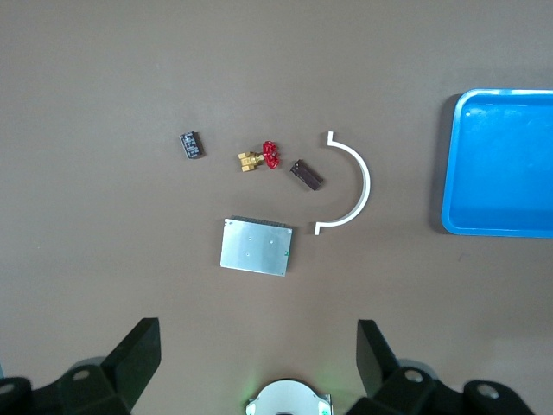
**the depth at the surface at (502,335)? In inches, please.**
27.5 in.

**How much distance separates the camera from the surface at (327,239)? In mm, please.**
676 mm.

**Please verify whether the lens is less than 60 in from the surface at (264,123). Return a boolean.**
True

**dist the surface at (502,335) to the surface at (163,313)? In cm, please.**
72.4 cm.

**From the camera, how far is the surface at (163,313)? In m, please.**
0.728 m.

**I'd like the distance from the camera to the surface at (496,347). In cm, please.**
70.6 cm.

